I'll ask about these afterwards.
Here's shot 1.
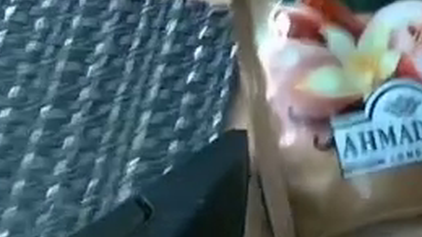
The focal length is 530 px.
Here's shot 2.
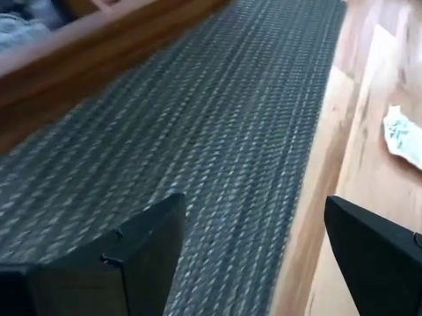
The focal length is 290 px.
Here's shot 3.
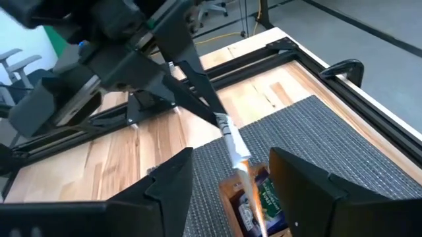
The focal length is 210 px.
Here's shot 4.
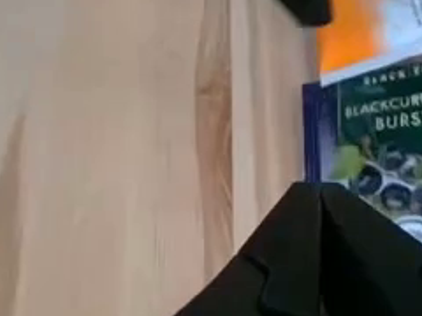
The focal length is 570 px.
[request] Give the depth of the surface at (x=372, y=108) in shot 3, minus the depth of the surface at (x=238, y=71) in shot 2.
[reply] 113 mm
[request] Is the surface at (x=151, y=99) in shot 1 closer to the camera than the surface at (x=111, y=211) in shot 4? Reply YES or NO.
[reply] YES
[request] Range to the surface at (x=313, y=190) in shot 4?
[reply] 101 mm
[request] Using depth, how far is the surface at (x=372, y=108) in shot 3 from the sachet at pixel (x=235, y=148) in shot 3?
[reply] 346 mm
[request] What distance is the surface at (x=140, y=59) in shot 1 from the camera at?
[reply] 108 mm
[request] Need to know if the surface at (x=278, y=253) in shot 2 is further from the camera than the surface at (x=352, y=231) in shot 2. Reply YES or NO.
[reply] YES
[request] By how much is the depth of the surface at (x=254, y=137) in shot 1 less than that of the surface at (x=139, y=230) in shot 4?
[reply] 106 mm
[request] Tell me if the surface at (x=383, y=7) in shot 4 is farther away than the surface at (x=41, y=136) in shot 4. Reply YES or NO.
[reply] NO
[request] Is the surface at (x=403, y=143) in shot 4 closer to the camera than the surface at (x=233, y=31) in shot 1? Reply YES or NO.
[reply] NO
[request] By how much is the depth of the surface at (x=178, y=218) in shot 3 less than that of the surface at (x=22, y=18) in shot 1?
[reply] 35 mm
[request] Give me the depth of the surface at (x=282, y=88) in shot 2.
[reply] 241 mm
